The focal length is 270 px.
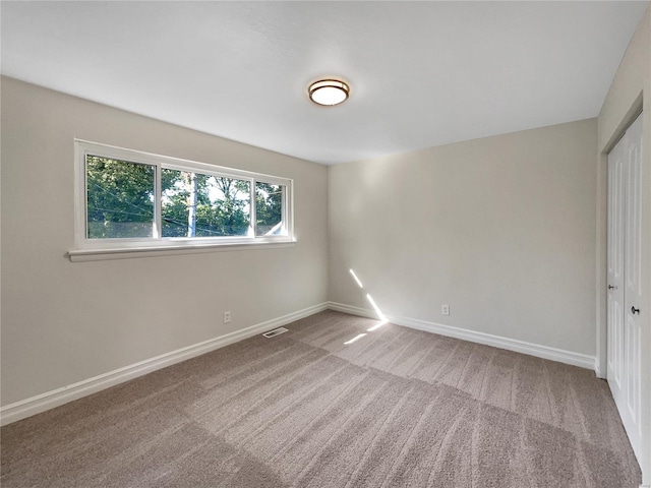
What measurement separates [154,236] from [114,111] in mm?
1110

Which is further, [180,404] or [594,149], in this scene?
[594,149]

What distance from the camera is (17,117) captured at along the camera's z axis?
74.8 inches

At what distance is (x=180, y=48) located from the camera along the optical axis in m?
1.57

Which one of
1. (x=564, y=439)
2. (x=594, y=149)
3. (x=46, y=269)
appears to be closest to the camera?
(x=564, y=439)

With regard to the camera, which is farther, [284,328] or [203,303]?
[284,328]

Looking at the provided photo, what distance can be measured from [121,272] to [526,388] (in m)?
3.56

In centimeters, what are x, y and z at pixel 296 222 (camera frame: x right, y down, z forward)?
(-43, -32, 402)

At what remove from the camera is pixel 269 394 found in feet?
7.27

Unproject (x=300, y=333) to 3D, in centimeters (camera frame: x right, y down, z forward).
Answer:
(-32, 114, 348)

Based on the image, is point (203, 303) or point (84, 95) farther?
point (203, 303)

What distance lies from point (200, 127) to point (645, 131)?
3.23 metres

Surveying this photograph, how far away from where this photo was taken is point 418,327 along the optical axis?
362cm

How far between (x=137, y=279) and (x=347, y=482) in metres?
2.29

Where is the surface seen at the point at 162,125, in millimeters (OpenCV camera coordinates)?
(-1561, -1133, 2619)

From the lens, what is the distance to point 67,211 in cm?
212

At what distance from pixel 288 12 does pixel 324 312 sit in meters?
3.79

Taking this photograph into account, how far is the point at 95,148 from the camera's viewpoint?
2271mm

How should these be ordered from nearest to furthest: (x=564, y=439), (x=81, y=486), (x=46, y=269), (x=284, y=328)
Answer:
(x=81, y=486) → (x=564, y=439) → (x=46, y=269) → (x=284, y=328)

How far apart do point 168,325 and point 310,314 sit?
2060 mm

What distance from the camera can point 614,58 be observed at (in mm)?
1644

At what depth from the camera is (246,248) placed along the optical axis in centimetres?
336

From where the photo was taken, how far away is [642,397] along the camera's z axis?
1.38 meters
